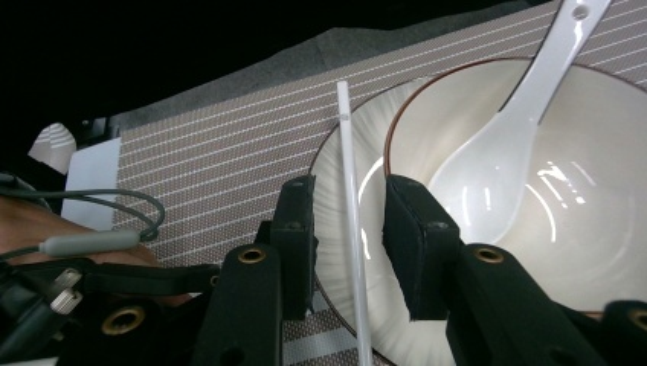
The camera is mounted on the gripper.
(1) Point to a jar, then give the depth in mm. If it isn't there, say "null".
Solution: null
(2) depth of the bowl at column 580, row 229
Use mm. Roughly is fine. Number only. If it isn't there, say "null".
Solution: 154
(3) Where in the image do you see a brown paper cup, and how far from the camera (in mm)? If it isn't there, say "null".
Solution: null
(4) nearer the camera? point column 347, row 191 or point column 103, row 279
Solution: point column 103, row 279
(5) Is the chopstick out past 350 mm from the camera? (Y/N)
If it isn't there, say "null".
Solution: N
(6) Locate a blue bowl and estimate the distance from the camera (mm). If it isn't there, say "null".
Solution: null
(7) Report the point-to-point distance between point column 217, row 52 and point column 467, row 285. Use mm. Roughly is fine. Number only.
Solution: 1152
